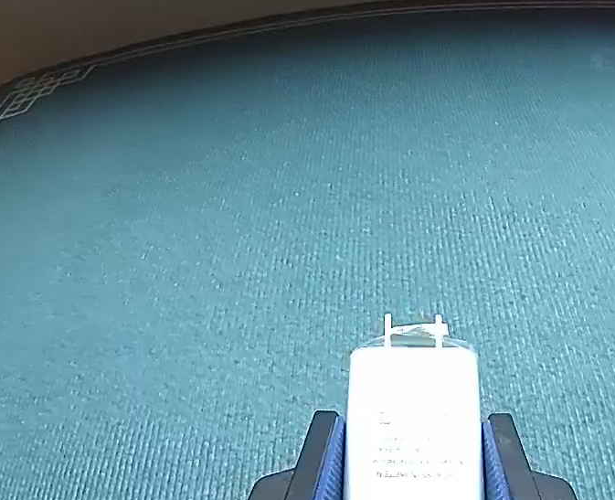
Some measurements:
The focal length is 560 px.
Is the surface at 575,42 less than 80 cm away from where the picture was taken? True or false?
True.

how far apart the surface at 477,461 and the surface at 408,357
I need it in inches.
1.1 in.

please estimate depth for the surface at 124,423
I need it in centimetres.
17.0 cm.

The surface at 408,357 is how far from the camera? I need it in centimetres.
12.2 cm.

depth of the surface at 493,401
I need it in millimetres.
152 mm.

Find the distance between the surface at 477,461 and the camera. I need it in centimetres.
10.3 cm.

